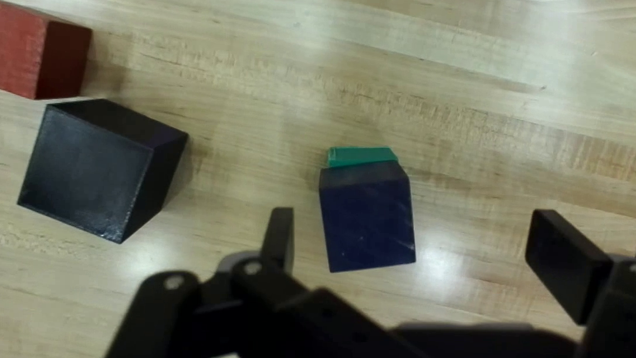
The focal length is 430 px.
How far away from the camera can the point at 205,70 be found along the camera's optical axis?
0.313 meters

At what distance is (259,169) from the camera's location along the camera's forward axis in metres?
0.328

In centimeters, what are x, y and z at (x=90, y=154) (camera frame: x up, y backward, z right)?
(1.4, -25.9, -13.4)

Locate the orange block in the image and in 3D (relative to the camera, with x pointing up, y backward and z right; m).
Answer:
(3, 47), at (0.079, -0.265, -0.188)

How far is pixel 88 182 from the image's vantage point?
26.2 centimetres

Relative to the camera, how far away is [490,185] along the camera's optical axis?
324 millimetres

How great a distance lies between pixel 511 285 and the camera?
343 mm

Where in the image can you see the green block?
(362, 155)

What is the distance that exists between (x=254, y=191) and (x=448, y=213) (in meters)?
0.150

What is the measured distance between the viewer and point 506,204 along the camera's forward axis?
0.327 m

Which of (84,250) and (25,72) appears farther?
(84,250)

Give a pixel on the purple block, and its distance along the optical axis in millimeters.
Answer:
(368, 223), 229 millimeters

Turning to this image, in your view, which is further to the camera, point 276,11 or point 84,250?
point 84,250

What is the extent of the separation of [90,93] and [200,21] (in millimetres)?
97

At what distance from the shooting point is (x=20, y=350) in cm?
36.9

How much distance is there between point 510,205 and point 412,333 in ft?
0.867

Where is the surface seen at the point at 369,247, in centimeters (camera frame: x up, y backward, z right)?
(-3.7, -23.3, 2.8)

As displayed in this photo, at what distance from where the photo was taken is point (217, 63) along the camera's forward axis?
1.021 feet

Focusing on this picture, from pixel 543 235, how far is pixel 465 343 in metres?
0.077
